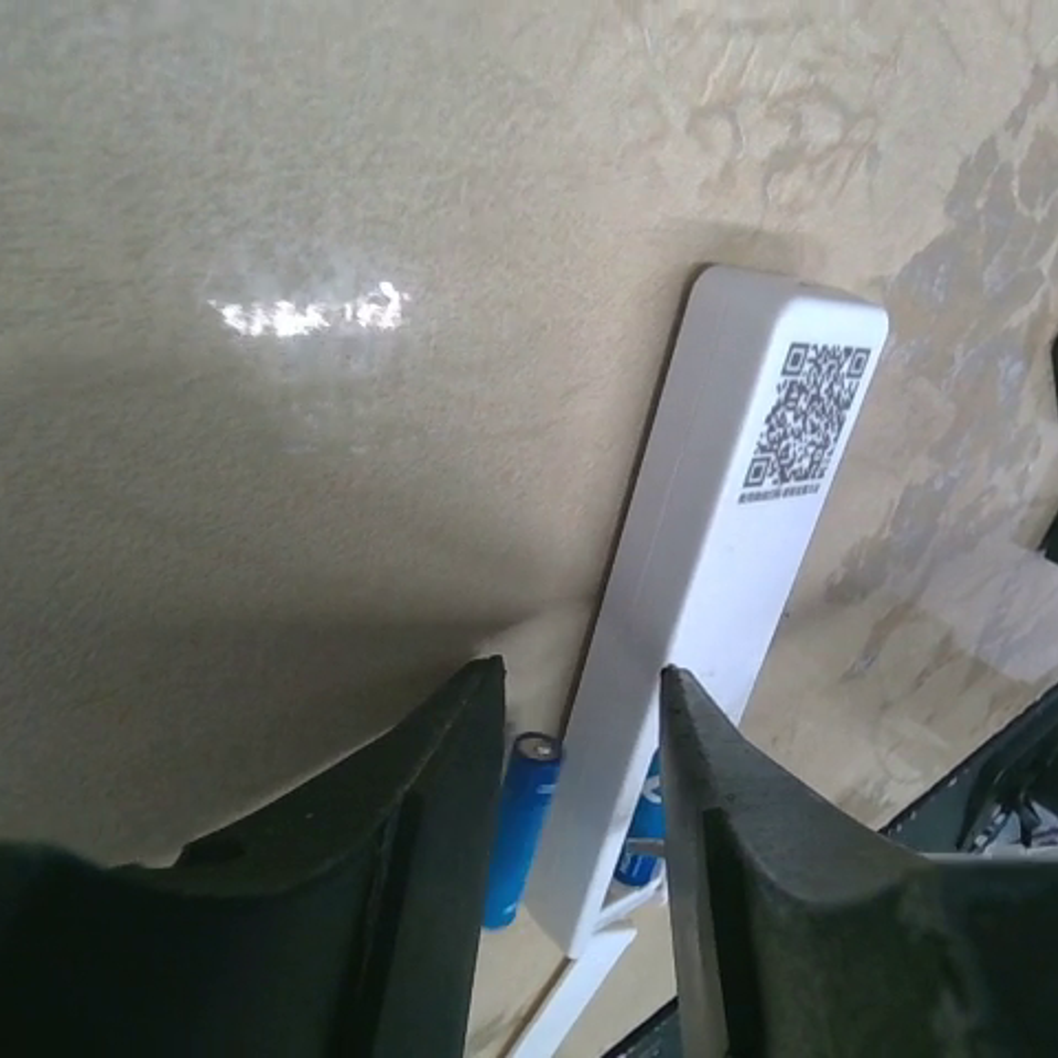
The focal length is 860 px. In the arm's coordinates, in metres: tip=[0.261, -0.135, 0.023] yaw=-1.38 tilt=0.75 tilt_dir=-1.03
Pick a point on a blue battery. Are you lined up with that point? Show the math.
Blue battery: pixel (532, 772)
Where the gripper would land if lowered vertically: (528, 635)
Gap right in the image ≈ -0.007 m
Gap up in the image ≈ -0.025 m
Image right, in the arm's axes = (cos(yaw), sin(yaw)) = (cos(-1.38), sin(-1.38)) = (0.190, -0.982)
Image up, in the arm's axes = (-sin(yaw), cos(yaw)) = (0.982, 0.190)
Move = gap right × image right + gap up × image up = -0.007 × (0.190, -0.982) + (-0.025) × (0.982, 0.190) = (-0.026, 0.002) m
Goal = tip + move = (0.261, -0.135) + (-0.026, 0.002) = (0.235, -0.133) m
Distance to move = √((-0.026)² + 0.002²) = 0.026 m
Lined up (within 0.02 m)? 0.026 ≥ 0.02, so no
